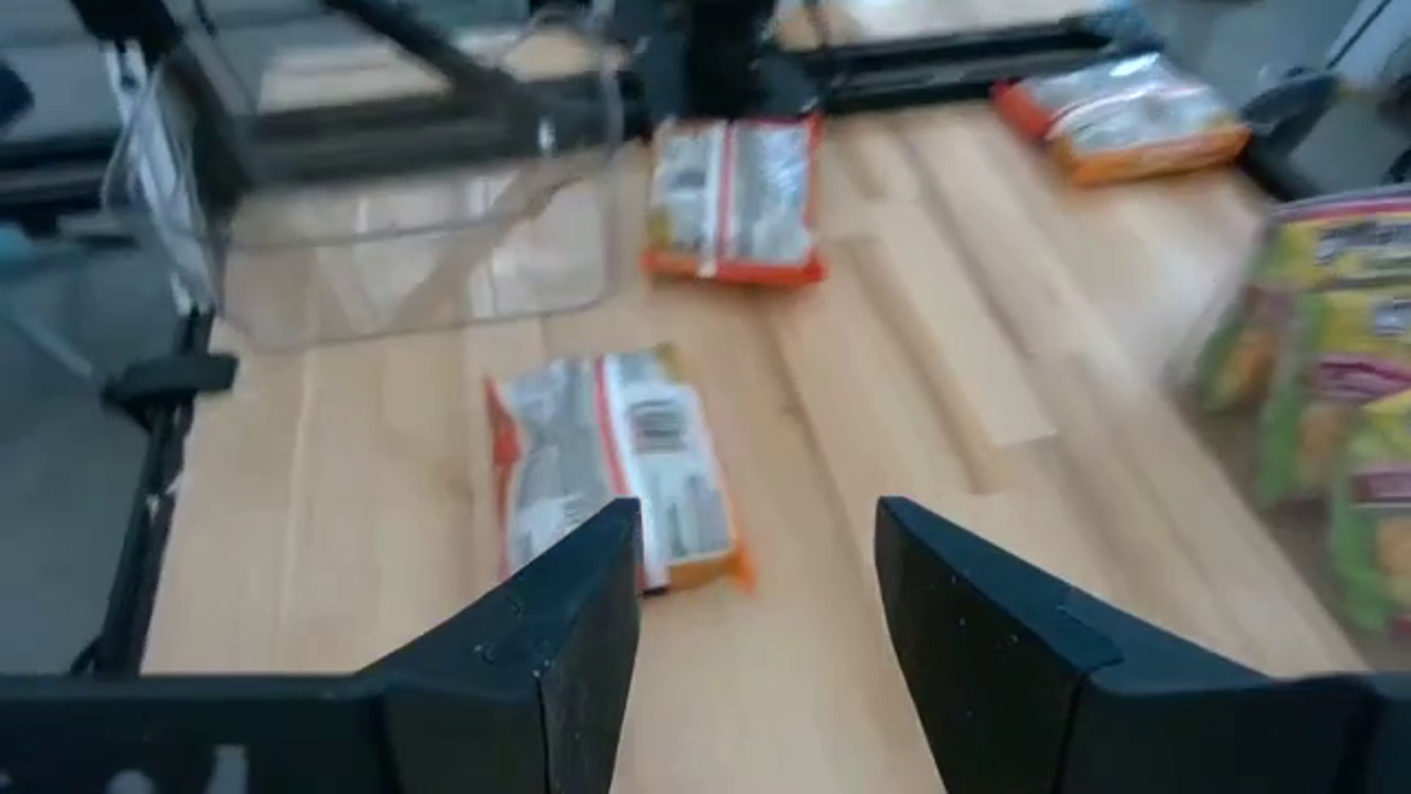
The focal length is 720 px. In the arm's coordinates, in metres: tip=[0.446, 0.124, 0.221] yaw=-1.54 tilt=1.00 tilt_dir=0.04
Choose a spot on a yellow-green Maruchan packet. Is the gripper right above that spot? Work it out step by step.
Yellow-green Maruchan packet: at (1345, 360)
Spot straight below the gripper: (728, 783)
Error right in the image ≈ 0.290 m
Error up in the image ≈ 0.164 m
Image right, in the arm's axes = (cos(yaw), sin(yaw)) = (cos(-1.54), sin(-1.54)) = (0.031, -1.000)
Image up, in the arm's axes = (-sin(yaw), cos(yaw)) = (1.000, 0.031)
Move = error right * image right + error up * image up = 0.290 * (0.031, -1.000) + 0.164 * (1.000, 0.031) = (0.173, -0.285) m
New position = tip + move = (0.446, 0.124) + (0.173, -0.285) = (0.619, -0.161) m
Length of the move = sqrt(0.173^2 + (-0.285)^2) = 0.333 m
Lined up (within 0.02 m)? 0.333 >= 0.02, so no
